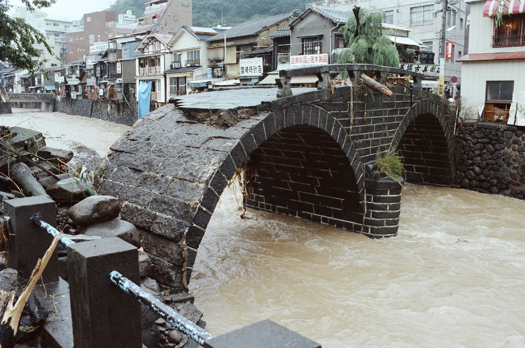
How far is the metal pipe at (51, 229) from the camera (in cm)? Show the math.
Opposite edges: (32, 216), (70, 245)
Real size ≈ 38.0 cm
Apparent size = sqrt((70 - 32)^2 + (245 - 216)^2) = 48 px
Focal length ≈ 470 px
Depth = focal length * real size / apparent size = 470 * 38.0 / 48 = 372.1 cm
